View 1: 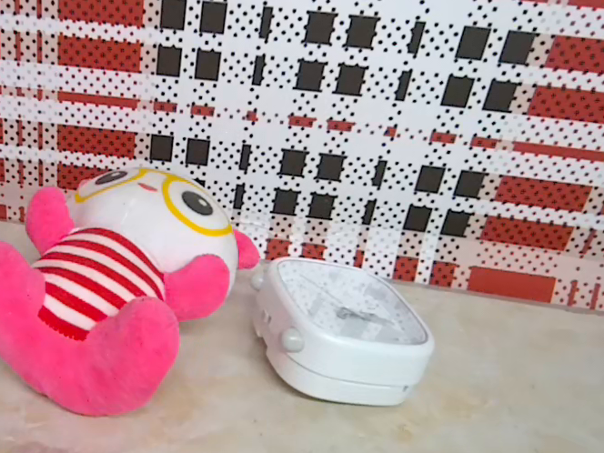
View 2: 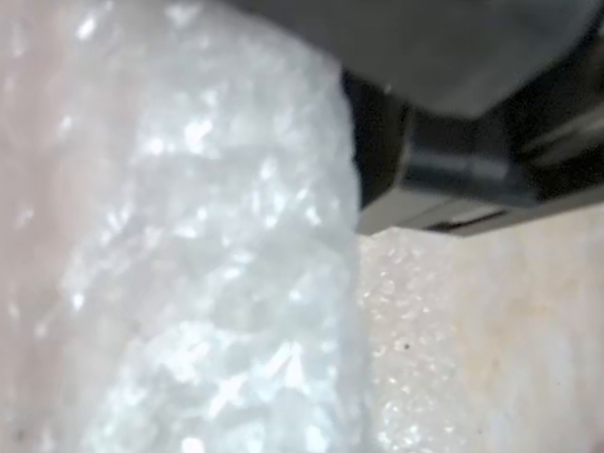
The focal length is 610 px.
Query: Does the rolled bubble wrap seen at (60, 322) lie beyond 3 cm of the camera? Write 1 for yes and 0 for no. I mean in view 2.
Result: 1
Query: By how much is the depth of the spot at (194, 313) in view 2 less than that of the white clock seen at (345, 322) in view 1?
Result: 30.2 cm
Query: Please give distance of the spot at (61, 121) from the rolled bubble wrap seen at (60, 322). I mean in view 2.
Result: 1.9 cm
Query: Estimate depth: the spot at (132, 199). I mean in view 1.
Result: 35.7 cm
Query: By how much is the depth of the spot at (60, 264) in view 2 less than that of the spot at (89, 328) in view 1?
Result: 22.8 cm
